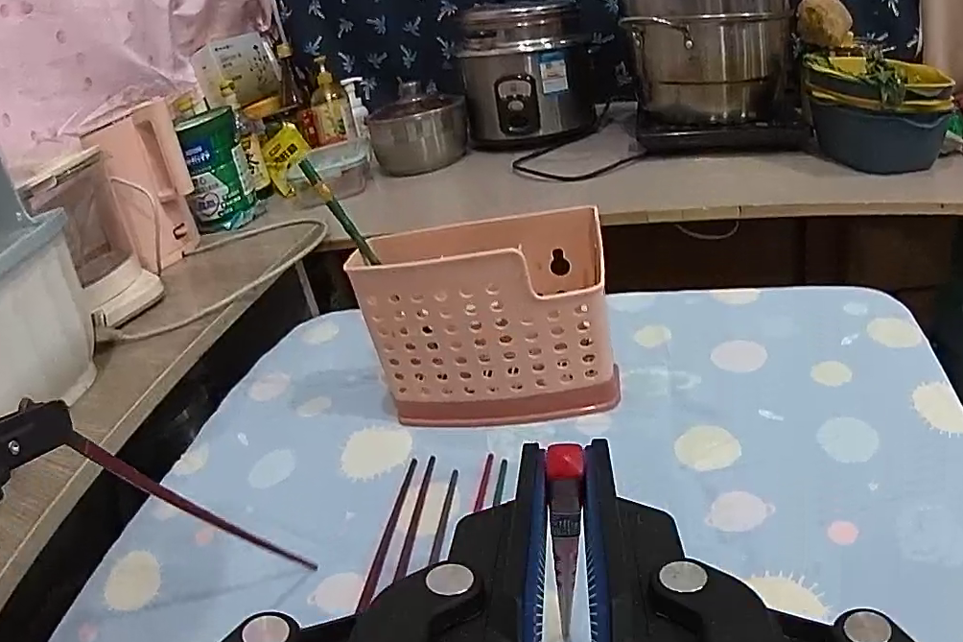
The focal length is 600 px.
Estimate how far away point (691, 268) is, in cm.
85.5
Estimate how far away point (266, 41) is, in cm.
119.1
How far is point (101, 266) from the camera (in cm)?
62.6
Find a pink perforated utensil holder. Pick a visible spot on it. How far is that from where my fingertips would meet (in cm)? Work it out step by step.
Where the fingertips would meet: pixel (572, 480), depth ≈ 12.9 cm
Pink perforated utensil holder: pixel (485, 319), depth ≈ 42.0 cm
Forward = object depth − fingertip depth = 42.0 − 12.9 = 29.1 cm
Right of the fingertips ≈ -5.9 cm
Down from the fingertips ≈ -3.5 cm
Total distance = √(forward² + right² + down²) = √(29.1² + (-5.9)² + (-3.5)²) = 29.9 cm
